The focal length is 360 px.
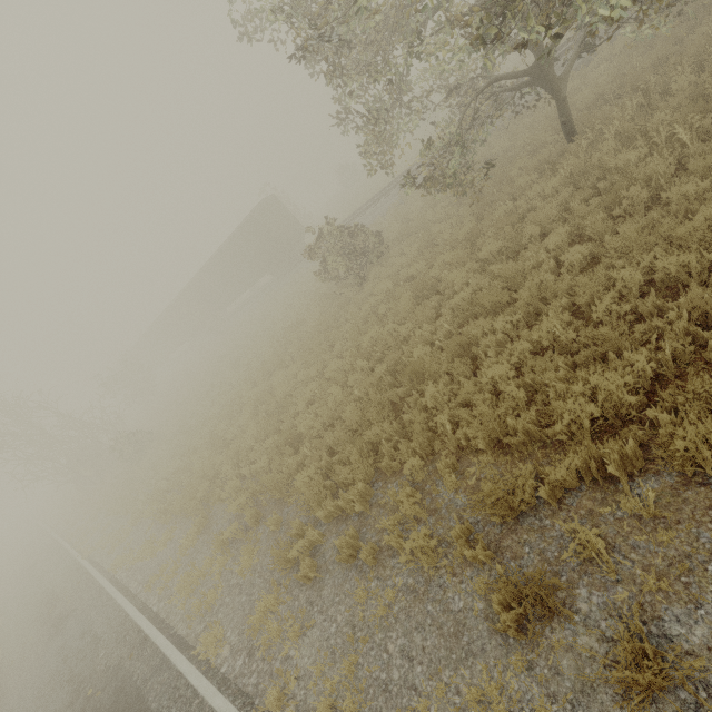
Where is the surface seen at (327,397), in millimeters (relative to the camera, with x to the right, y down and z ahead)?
(-779, 1145, 9773)

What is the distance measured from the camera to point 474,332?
23.2 feet

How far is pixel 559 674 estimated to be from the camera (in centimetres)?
310

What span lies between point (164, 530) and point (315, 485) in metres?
7.83

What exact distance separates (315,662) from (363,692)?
963mm

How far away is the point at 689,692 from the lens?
2529 millimetres

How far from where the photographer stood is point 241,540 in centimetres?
801

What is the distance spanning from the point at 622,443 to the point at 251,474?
897 centimetres

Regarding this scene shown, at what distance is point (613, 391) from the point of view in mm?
4070

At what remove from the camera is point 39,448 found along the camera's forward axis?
22734 mm

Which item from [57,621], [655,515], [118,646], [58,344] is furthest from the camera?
[58,344]

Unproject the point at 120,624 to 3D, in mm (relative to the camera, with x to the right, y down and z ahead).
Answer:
(-5861, 6692, 8867)

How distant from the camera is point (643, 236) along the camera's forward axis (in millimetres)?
5508

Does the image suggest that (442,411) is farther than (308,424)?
No

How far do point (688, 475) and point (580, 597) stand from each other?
1.54 meters

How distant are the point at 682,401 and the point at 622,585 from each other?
200 cm

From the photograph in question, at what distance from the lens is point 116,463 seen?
25.0m

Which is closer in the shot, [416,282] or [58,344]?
[416,282]

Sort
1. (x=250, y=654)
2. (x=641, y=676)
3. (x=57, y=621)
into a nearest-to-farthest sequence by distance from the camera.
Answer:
(x=641, y=676) < (x=250, y=654) < (x=57, y=621)

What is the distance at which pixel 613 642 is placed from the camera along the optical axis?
301 centimetres

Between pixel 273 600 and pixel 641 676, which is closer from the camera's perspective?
pixel 641 676
